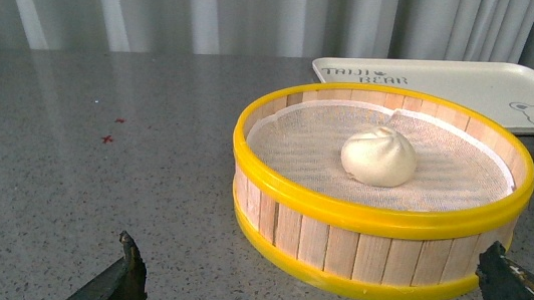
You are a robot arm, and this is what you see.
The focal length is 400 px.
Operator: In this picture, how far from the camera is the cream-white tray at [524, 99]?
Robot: 593 mm from the camera.
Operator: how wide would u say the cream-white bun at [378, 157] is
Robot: My estimate is 53 mm.
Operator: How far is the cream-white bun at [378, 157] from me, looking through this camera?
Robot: The cream-white bun at [378, 157] sits about 293 mm away.
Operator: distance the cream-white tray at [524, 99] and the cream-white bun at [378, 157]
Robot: ~435 mm
